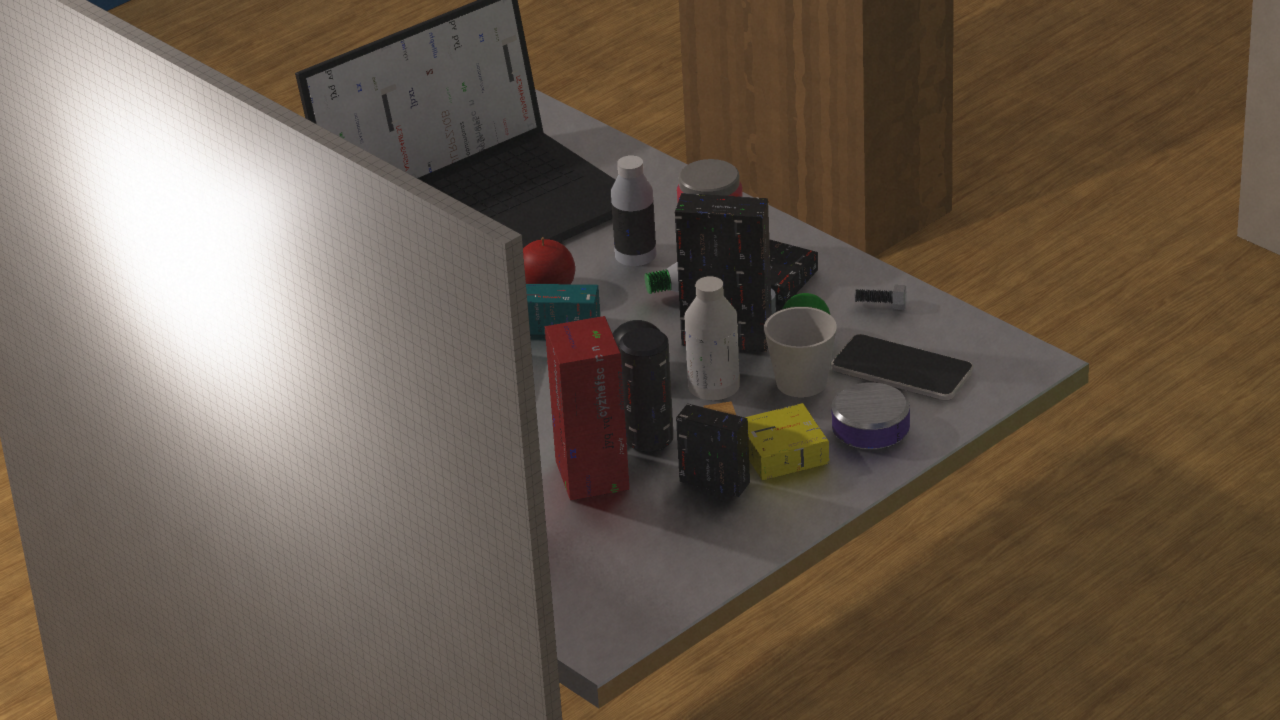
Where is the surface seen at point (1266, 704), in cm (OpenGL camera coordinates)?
(82.7, -45.5, -425.3)

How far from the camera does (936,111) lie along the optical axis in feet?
16.86

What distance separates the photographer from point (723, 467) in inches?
134.66

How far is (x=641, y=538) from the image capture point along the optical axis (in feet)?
11.10

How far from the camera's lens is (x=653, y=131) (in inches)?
218.05

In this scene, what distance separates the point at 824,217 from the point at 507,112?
49.79 inches

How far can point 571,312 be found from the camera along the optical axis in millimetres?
3682

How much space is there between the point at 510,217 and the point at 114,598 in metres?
0.66

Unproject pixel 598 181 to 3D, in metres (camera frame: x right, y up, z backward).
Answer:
(-0.051, 0.219, -3.951)

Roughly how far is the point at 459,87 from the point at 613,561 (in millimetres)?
840

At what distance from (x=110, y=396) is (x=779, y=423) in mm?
735

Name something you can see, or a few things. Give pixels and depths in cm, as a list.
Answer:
- bottle [633, 214]: 377.2 cm
- can [647, 389]: 345.6 cm

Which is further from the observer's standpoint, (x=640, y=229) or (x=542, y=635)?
(x=640, y=229)

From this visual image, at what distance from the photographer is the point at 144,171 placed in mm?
3256

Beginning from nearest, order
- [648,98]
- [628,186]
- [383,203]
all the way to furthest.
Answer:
1. [383,203]
2. [628,186]
3. [648,98]

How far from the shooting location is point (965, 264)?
16.899 ft

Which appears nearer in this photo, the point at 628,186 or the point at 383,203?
the point at 383,203

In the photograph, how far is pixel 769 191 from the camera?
5267 mm
